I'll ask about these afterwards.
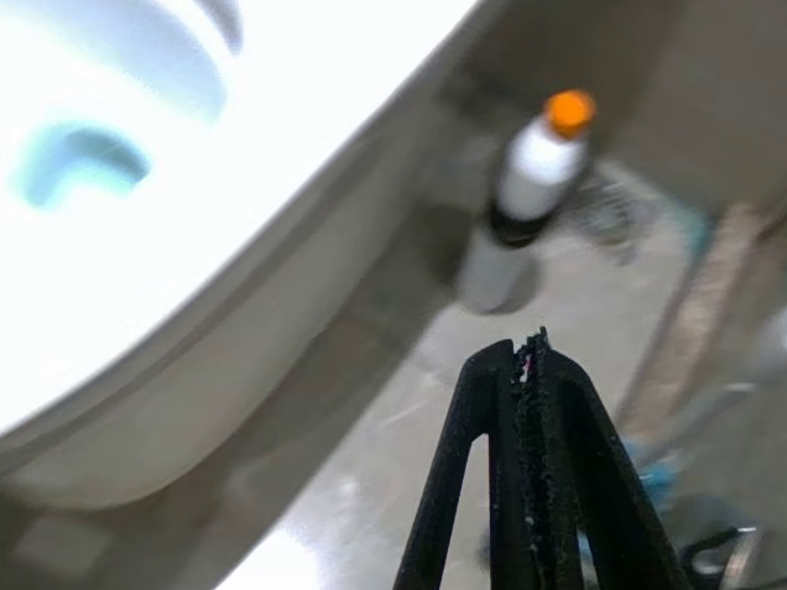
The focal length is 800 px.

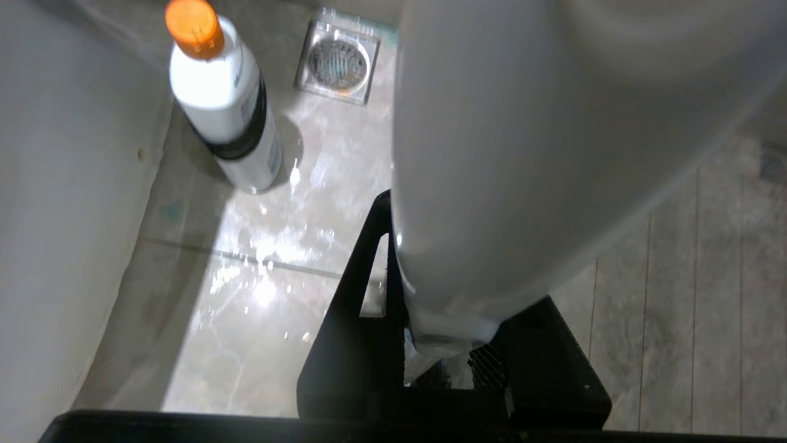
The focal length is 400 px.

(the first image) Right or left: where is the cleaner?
right
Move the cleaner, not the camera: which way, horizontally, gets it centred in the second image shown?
right
